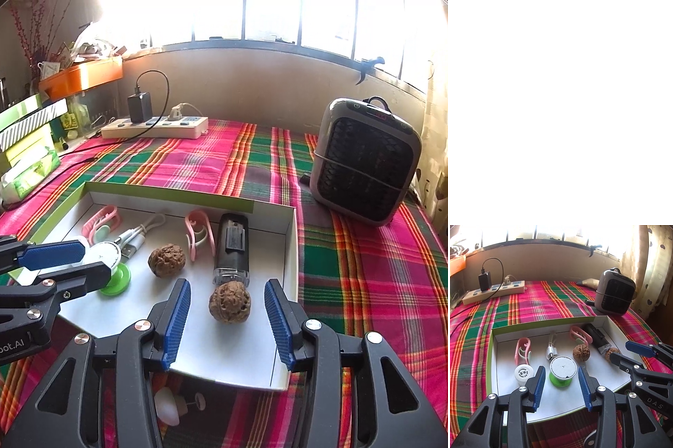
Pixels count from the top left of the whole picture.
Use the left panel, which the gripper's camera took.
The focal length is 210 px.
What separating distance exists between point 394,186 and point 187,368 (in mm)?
247

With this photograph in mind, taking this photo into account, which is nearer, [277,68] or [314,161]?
[314,161]

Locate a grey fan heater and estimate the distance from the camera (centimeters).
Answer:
(365, 161), 17.4 centimeters

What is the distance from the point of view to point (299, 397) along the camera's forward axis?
9.9 centimetres

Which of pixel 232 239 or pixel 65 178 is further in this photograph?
pixel 65 178

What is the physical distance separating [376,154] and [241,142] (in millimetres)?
259

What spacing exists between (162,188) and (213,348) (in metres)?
0.148

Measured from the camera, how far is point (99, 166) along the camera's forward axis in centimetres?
31.4

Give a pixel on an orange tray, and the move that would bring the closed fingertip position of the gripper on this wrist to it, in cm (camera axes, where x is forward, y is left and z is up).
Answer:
(83, 78), offset (22.1, 35.8, 41.4)

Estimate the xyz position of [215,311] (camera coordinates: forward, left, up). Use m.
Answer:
(0.130, 0.006, -0.057)

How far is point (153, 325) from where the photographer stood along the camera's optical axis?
73 mm

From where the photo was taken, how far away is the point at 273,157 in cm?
33.5

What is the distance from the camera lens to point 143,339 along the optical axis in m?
0.065

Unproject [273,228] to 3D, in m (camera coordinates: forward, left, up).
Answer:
(0.196, -0.047, -0.004)

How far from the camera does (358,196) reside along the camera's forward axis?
19.7cm

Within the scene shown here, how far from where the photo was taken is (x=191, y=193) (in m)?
0.195

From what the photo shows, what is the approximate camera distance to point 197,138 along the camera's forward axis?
0.387 m

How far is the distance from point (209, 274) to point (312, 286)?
8.7 cm

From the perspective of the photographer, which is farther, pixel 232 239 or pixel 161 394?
pixel 232 239
